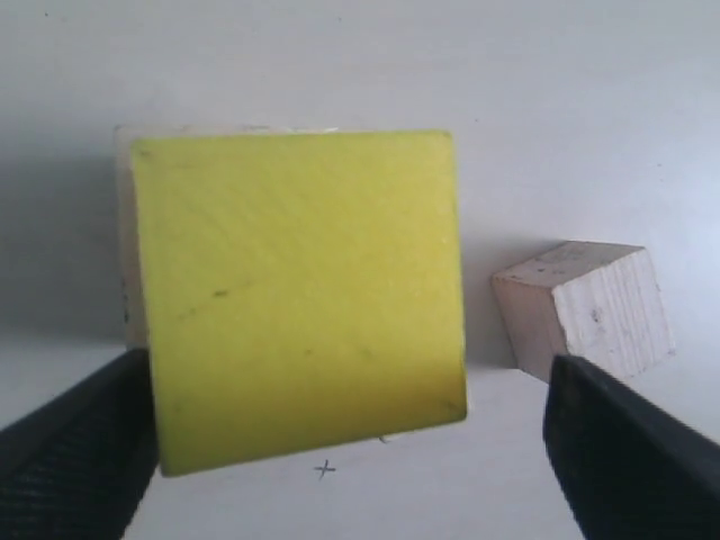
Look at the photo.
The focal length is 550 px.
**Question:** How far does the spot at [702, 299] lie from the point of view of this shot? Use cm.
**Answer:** approx. 30.2 centimetres

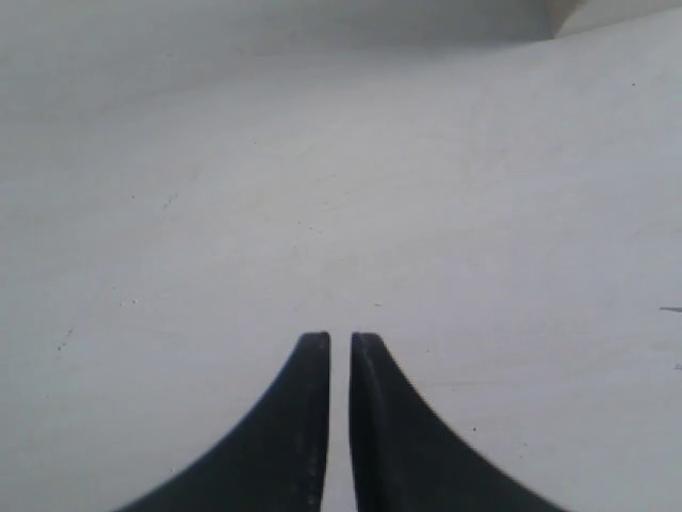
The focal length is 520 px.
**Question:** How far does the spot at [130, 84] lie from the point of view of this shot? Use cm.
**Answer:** approx. 34.4 centimetres

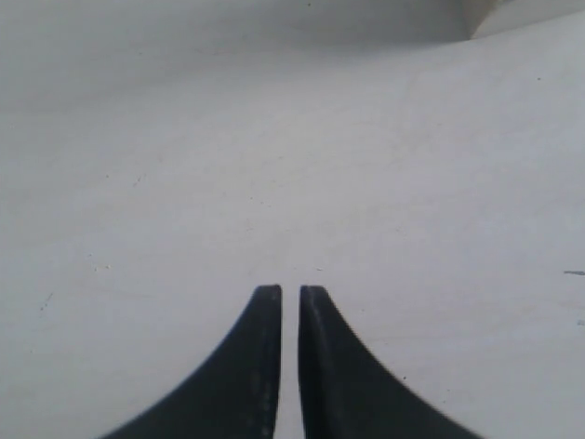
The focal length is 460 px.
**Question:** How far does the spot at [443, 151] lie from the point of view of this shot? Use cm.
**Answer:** approx. 30.7 centimetres

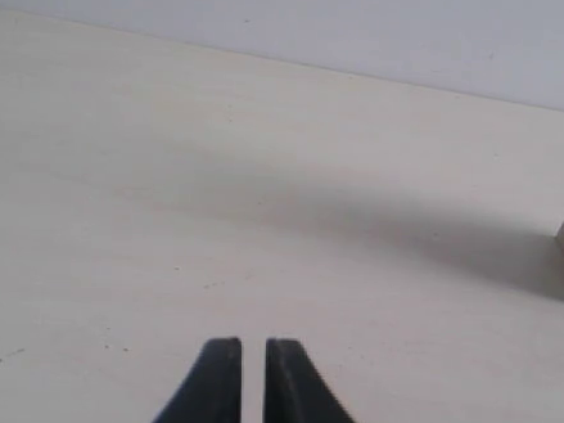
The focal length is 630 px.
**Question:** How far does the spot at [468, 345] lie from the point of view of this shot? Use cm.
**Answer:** approx. 37.7 centimetres

